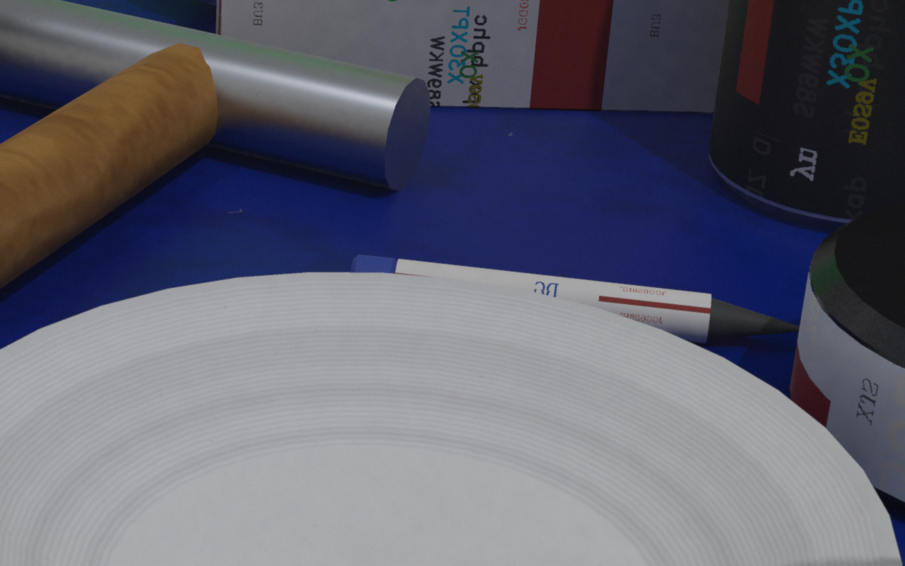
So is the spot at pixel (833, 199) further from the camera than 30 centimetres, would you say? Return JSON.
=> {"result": true}
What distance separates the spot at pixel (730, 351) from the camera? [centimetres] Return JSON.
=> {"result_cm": 44.6}
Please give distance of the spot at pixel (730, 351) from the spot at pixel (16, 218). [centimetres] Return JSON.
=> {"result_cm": 14.8}
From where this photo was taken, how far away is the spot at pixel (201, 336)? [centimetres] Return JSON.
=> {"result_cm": 40.0}
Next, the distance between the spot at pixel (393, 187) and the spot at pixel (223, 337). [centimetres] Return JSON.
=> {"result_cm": 11.0}
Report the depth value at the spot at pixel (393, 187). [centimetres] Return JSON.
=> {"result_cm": 50.3}
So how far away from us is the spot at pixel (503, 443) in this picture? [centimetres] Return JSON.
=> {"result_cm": 39.4}
